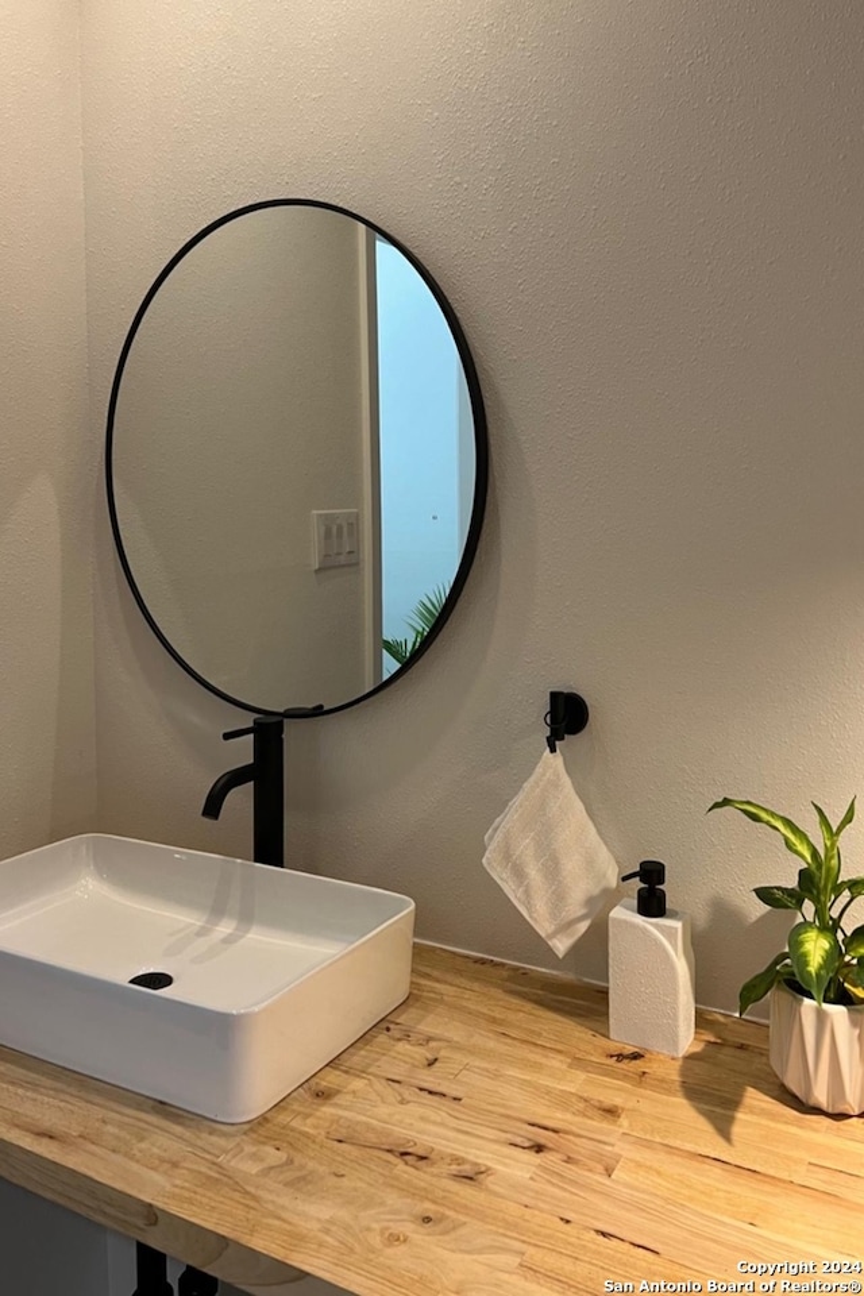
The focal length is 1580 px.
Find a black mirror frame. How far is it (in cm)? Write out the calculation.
Location: (478, 454)
Edge pixels: (288, 199), (336, 709)
Size in the image = sqrt((336 - 288)**2 + (709 - 199)**2) = 512 px
Physical size ~ 57.8 cm
Distance from the camera = focal length * physical size / size in the image = 1580 * 57.8 / 512 = 178.4 cm
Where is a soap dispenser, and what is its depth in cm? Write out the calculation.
Location: (651, 968)
Edge pixels: (644, 860), (656, 1052)
Size in the image = sqrt((656 - 644)**2 + (1052 - 860)**2) = 192 px
Physical size ~ 20.1 cm
Distance from the camera = focal length * physical size / size in the image = 1580 * 20.1 / 192 = 165.4 cm
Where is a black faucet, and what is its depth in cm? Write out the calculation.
Location: (262, 787)
Edge pixels: (257, 716), (259, 863)
Size in the image = sqrt((259 - 257)**2 + (863 - 716)**2) = 147 px
Physical size ~ 17.6 cm
Distance from the camera = focal length * physical size / size in the image = 1580 * 17.6 / 147 = 189.2 cm
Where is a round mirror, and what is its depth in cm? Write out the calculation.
Location: (297, 458)
Edge pixels: (293, 203), (297, 705)
Size in the image = sqrt((297 - 293)**2 + (705 - 203)**2) = 502 px
Physical size ~ 60.9 cm
Distance from the camera = focal length * physical size / size in the image = 1580 * 60.9 / 502 = 191.7 cm
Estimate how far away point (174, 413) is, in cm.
201.5
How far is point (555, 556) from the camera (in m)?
1.773
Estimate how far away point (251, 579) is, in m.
1.969
